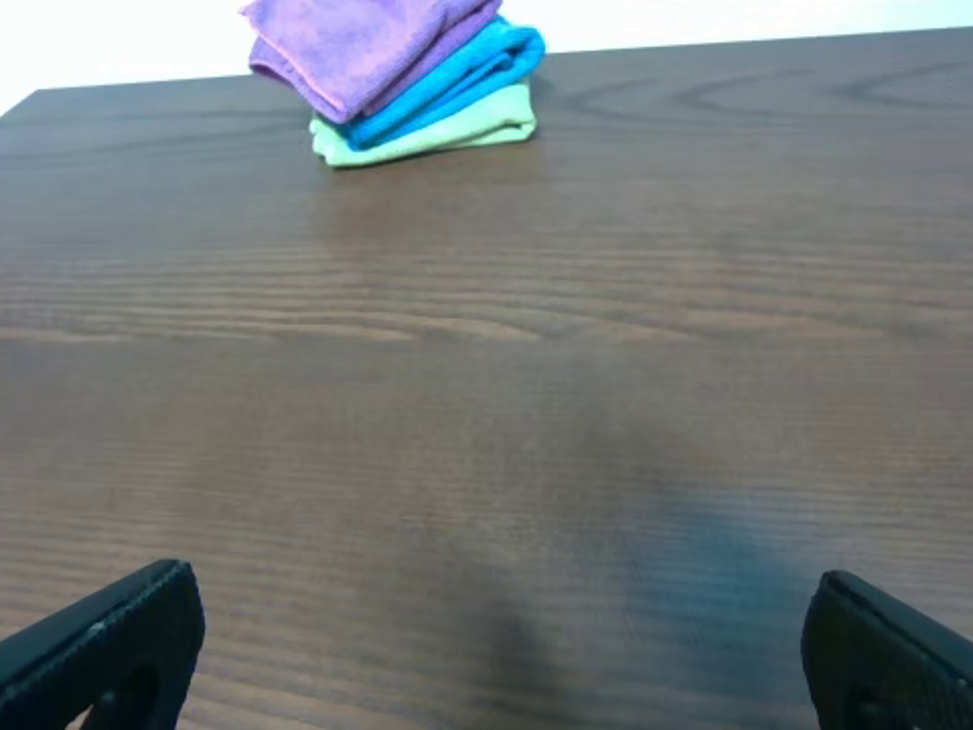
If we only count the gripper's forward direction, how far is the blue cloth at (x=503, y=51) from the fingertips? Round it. 0.42 metres along the approach axis.
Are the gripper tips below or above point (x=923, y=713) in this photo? The gripper tips appear above point (x=923, y=713) in the photo.
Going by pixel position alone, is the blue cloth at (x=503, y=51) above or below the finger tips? The blue cloth at (x=503, y=51) appears above the finger tips in the frame.
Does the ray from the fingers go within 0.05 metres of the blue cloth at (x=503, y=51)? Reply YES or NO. NO
